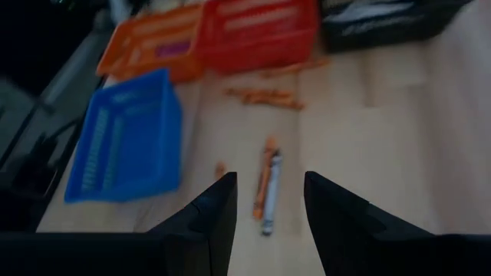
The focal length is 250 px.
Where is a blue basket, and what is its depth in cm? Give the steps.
Location: (125, 169)
Edge pixels: (80, 136), (180, 136)
Span in pixels = 180 − 80 = 100 px
Real span ≈ 11.8 cm
Distance from the camera = focal length × real span / span in pixels = 250 × 11.8 / 100 = 29.5 cm
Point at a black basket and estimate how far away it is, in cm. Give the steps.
Location: (408, 20)
Edge pixels: (321, 26), (445, 26)
Span in pixels = 445 − 321 = 124 px
Real span ≈ 13.1 cm
Distance from the camera = focal length × real span / span in pixels = 250 × 13.1 / 124 = 26.4 cm
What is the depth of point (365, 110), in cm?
26.8
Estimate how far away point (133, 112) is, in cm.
35.1
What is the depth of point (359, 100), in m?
0.28
